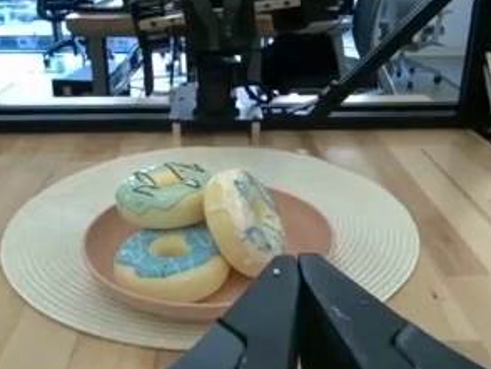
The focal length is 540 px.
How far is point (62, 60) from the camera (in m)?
3.866
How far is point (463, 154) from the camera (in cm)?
67.6
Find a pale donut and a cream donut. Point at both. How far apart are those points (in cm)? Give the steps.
Pale donut: pixel (171, 266), depth ≈ 36.7 cm
Cream donut: pixel (241, 214), depth ≈ 36.2 cm
Offset across the image ≈ 5.9 cm
Depth offset = 36.7 - 36.2 = 0.5 cm
Total distance = √(offset across the image² + depth offset²) = √(5.9² + 0.5²) = 5.9 cm
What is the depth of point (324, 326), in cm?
7.9
